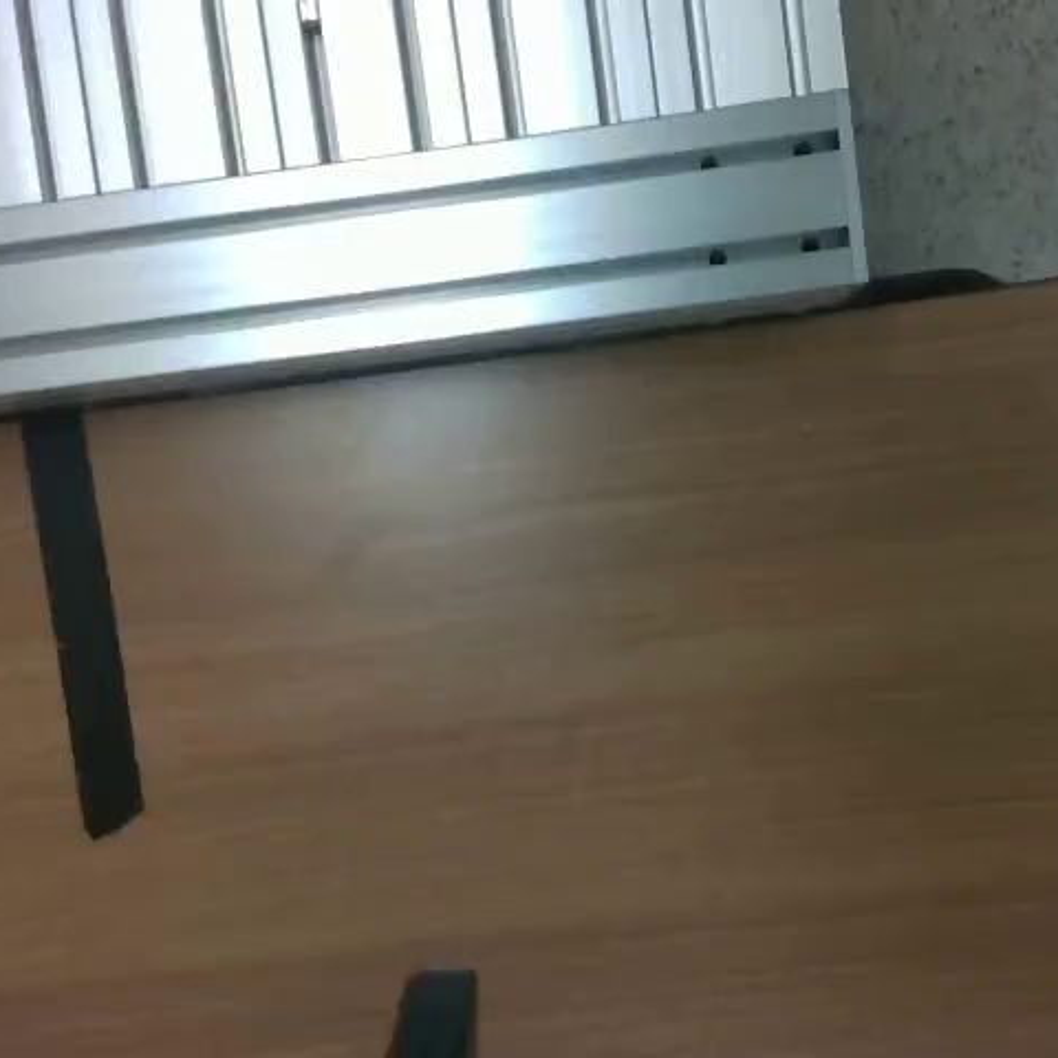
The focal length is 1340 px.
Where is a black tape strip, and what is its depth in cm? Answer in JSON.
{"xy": [80, 616], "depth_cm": 50.6}
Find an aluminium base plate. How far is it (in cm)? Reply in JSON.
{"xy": [369, 243], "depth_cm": 46.0}
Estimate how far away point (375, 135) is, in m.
0.47
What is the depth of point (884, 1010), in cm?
49.9
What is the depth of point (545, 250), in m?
0.46
